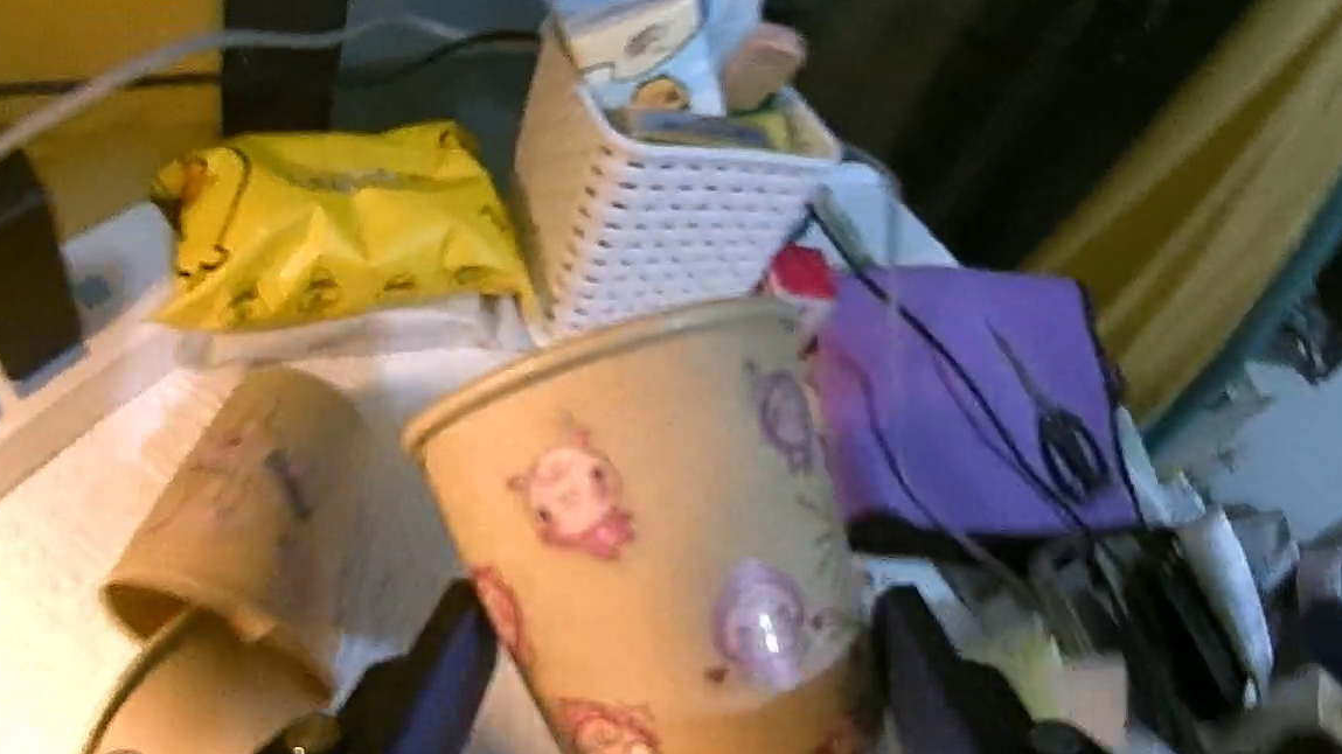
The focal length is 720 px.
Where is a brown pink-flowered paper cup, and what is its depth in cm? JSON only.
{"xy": [634, 491], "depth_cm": 8.6}
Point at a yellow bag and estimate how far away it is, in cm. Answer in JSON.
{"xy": [297, 229], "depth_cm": 18.3}
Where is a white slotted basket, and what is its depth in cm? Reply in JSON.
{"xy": [634, 229], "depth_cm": 23.9}
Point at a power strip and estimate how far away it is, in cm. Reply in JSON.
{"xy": [122, 260], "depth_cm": 18.8}
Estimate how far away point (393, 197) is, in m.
0.205
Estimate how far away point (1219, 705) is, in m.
0.296
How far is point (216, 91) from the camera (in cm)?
18.8
